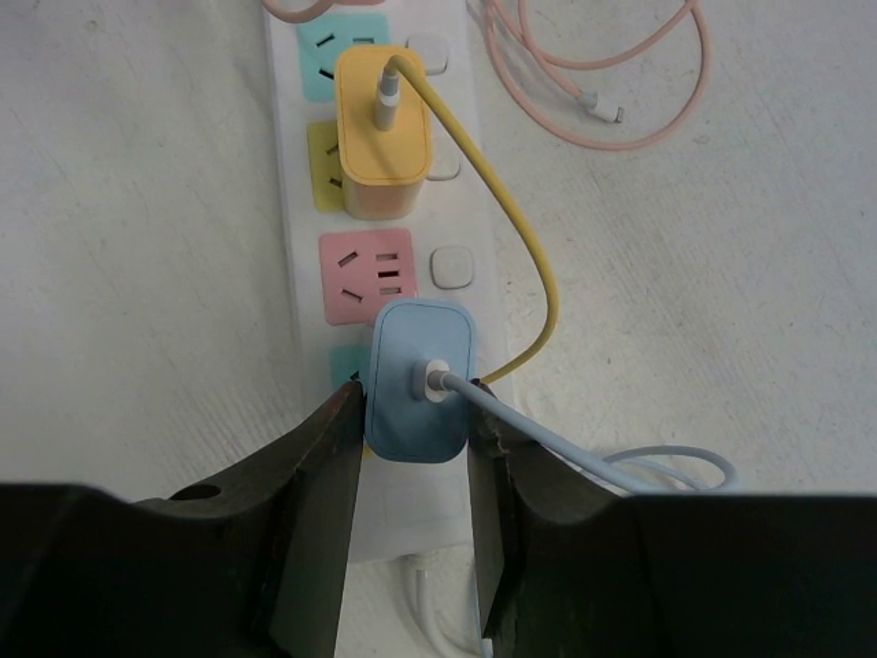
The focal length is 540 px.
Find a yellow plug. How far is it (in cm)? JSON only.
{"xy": [385, 163], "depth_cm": 15.8}
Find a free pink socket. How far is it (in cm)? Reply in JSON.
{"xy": [366, 266], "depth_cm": 19.5}
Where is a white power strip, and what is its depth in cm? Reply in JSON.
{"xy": [413, 506], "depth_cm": 19.7}
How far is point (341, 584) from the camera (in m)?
0.122
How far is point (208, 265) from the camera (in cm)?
21.6
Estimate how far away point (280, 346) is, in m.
0.219
